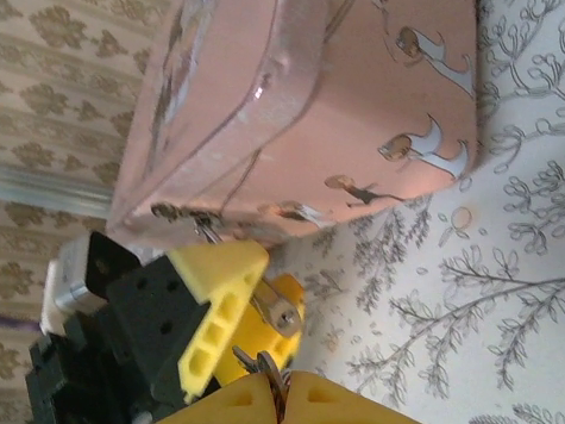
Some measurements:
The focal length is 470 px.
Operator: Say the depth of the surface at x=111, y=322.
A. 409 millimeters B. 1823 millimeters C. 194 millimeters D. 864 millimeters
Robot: C
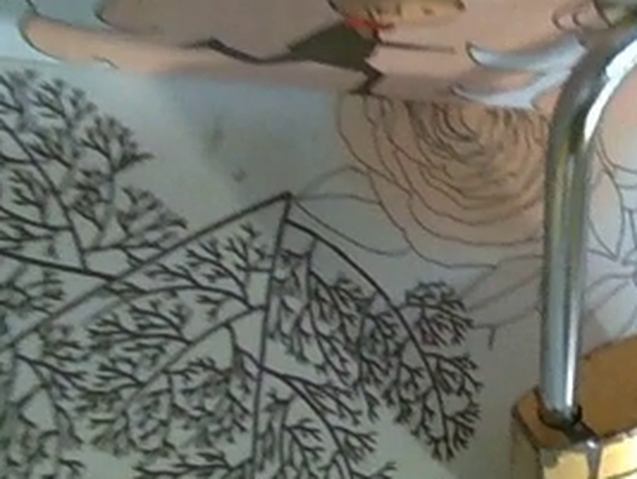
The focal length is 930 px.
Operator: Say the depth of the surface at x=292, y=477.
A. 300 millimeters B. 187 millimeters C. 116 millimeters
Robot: C
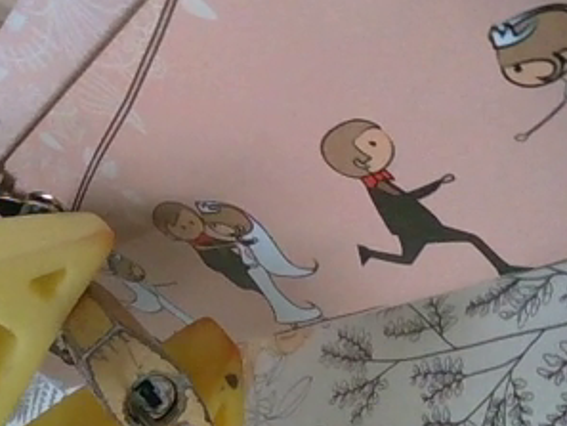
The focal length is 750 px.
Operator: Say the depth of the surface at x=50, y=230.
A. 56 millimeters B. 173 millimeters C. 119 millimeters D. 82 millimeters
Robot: C
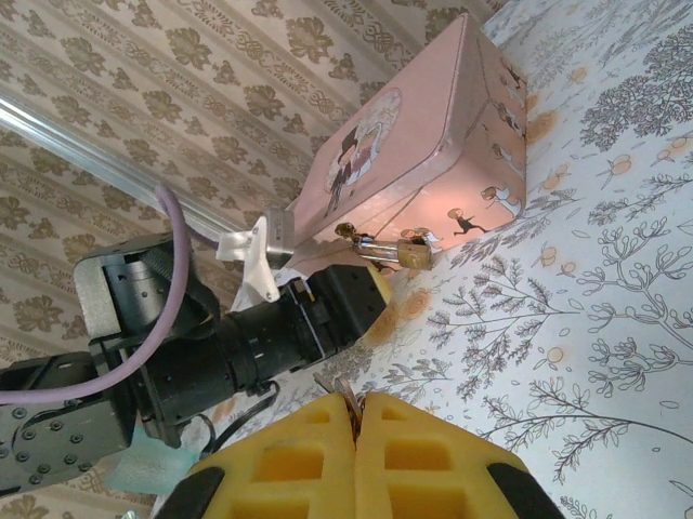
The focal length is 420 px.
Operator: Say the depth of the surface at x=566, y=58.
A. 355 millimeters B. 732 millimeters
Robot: A
